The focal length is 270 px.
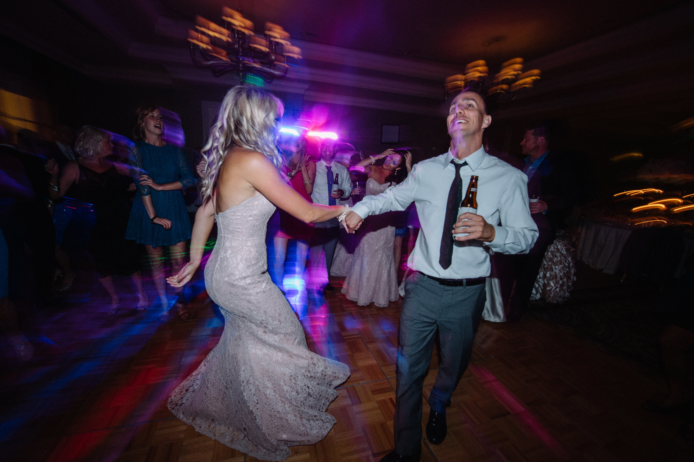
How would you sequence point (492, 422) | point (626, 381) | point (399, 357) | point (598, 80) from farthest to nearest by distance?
point (598, 80), point (626, 381), point (492, 422), point (399, 357)

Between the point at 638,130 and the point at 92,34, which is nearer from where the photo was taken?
the point at 92,34

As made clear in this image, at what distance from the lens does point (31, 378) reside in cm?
191

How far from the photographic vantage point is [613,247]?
4816 mm

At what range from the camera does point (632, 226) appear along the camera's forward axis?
4.62m

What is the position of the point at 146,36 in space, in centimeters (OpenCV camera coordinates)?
(-324, -316, 438)

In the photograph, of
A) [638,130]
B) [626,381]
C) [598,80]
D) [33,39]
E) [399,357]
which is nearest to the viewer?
[399,357]

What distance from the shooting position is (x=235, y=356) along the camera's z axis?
1479 millimetres

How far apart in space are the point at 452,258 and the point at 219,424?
1658 mm

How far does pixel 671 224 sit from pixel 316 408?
5833 millimetres

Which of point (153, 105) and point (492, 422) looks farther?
point (153, 105)

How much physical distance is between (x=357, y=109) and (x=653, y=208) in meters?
6.38

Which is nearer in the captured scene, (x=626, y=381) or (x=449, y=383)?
(x=449, y=383)

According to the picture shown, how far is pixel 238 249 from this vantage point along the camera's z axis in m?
1.41

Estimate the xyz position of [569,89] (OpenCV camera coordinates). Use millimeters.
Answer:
(4399, -2805, 5344)

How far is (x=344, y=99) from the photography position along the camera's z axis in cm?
680

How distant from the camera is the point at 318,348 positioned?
2.36m

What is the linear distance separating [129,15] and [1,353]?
4.33 m

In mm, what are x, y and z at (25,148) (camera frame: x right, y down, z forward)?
(-2960, -755, 2484)

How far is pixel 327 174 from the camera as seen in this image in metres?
3.46

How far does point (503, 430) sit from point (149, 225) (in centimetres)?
327

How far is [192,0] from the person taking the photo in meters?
3.67

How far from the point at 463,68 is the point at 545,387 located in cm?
568
